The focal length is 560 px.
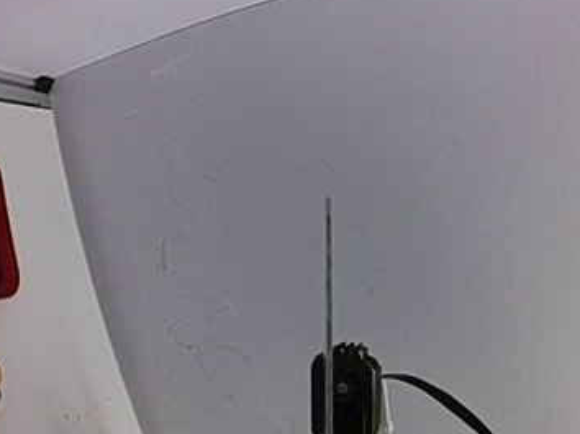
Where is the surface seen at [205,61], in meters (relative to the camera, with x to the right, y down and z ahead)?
(-0.121, -0.219, 0.764)

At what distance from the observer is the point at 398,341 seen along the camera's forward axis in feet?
2.435

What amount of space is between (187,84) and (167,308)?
1.063 feet

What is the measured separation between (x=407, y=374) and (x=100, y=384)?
42.6 cm

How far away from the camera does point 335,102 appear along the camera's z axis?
0.735 meters

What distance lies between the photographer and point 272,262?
30.20 inches

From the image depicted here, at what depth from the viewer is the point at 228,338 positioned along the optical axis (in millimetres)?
786

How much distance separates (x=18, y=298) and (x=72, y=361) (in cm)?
12.1

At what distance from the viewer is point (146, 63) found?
2.559ft

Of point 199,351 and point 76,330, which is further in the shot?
point 199,351

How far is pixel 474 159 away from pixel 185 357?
19.57 inches

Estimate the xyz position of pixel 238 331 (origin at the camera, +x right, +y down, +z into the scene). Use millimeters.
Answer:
(-74, 163, 783)

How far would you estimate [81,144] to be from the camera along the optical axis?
0.801 m

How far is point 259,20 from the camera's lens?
746 mm

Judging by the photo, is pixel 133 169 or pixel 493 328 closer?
pixel 493 328

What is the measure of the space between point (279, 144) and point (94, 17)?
0.299 meters

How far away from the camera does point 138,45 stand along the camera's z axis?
778 mm

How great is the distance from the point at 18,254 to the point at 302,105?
0.417 meters

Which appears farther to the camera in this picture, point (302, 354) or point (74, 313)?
point (302, 354)

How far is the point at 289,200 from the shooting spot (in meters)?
0.756

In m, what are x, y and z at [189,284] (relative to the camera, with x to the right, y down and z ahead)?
(-0.145, 0.096, 0.790)
